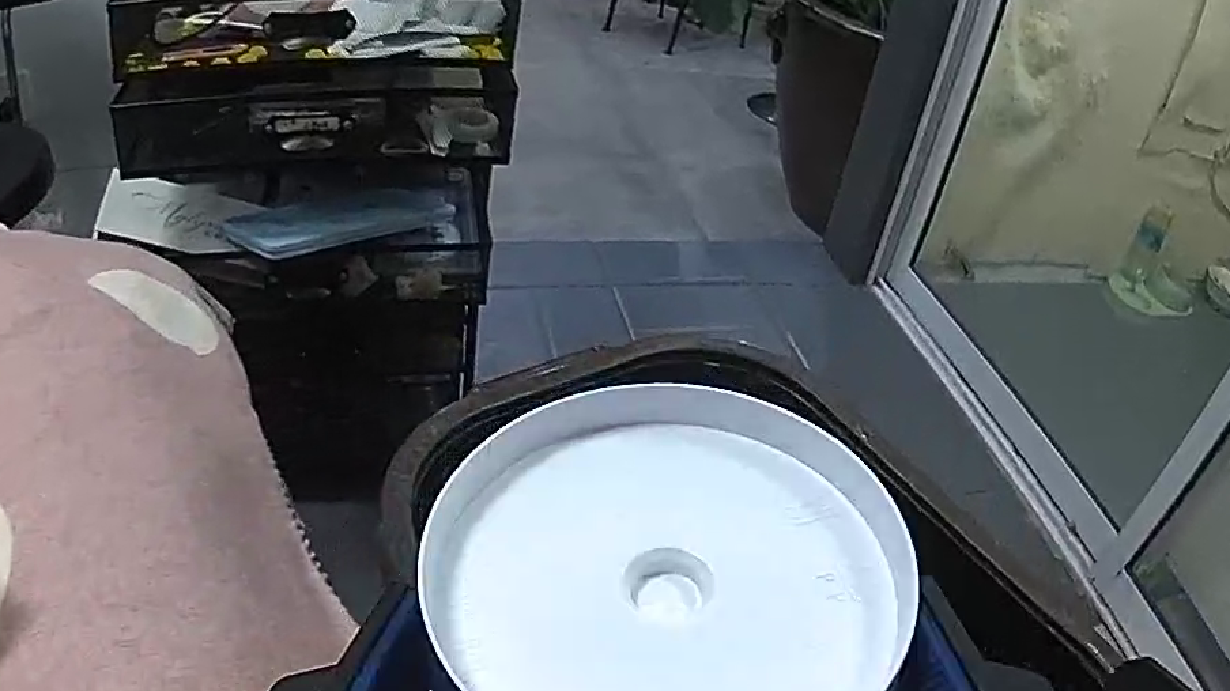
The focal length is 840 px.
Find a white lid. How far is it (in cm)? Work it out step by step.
Location: (663, 585)
Edge pixels: (418, 585), (916, 585)
Apparent span = 916 - 418 = 498 px
True span ≈ 6.2 cm
Distance = focal length * true span / apparent span = 840 * 6.2 / 498 = 10.5 cm
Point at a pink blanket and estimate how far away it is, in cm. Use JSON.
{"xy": [127, 585], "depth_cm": 17.7}
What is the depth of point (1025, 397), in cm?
142.1
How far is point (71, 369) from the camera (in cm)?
22.6
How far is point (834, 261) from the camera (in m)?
1.83
